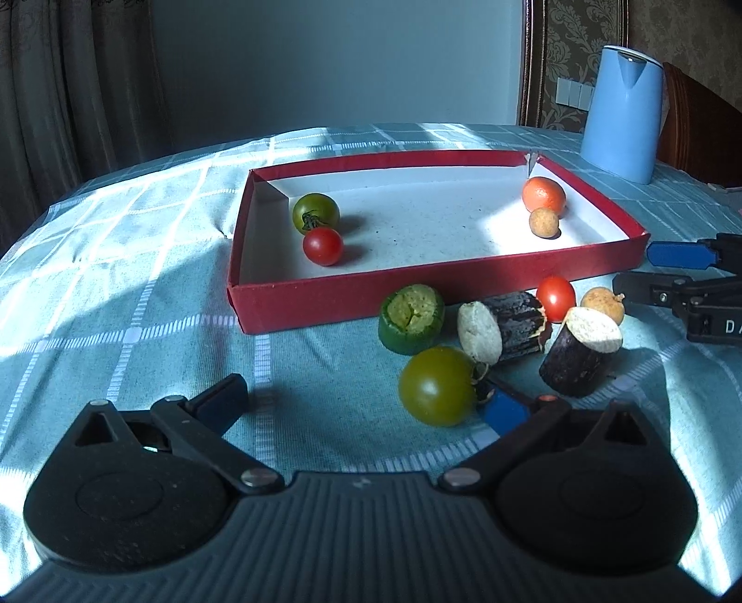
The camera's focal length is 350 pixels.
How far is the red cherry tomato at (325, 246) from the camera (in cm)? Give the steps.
Actual size ≈ 2.6 cm
Endpoints: (303, 246), (343, 246)
Apparent size = 343 - 303 = 40 px
Depth = focal length * actual size / apparent size = 350 * 2.6 / 40 = 22.8 cm
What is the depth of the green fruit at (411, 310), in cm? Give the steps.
Actual size ≈ 3.4 cm
Endpoints: (406, 355), (415, 284)
Apparent size = sqrt((415 - 406)^2 + (355 - 284)^2) = 72 px
Depth = focal length * actual size / apparent size = 350 * 3.4 / 72 = 16.5 cm
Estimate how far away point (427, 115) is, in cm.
101.9
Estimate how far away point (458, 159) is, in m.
0.337
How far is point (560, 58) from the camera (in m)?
0.747
